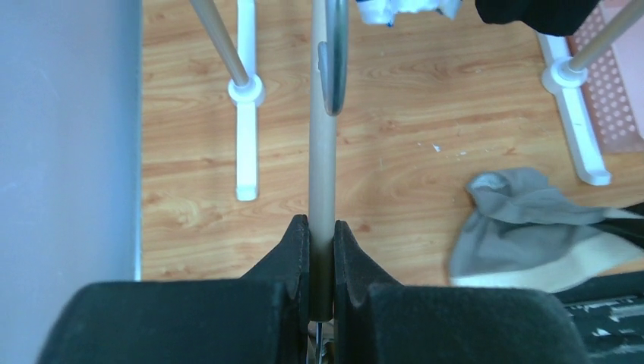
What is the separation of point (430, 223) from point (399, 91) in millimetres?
224

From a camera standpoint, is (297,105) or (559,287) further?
(297,105)

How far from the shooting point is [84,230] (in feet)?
1.437

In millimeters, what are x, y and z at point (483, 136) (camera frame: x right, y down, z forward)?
(250, -79, 524)

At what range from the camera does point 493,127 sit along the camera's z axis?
528 mm

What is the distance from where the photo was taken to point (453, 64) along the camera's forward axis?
55.7 centimetres

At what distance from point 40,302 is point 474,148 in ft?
2.000

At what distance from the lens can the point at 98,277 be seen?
44.9 cm

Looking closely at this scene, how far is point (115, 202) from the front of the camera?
1.631ft

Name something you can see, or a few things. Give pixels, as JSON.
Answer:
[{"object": "empty tan hanger", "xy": [322, 152]}]

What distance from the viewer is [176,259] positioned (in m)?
0.495

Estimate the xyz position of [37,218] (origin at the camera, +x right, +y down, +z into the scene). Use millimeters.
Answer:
(-335, 39, 374)

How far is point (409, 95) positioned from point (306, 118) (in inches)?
6.95

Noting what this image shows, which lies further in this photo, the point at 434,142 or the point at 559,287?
the point at 434,142

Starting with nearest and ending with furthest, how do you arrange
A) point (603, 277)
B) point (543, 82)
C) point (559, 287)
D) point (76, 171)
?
point (559, 287)
point (76, 171)
point (603, 277)
point (543, 82)

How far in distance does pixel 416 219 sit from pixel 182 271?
36.1cm

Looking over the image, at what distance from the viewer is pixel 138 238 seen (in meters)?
0.511

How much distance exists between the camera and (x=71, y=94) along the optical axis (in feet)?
1.461
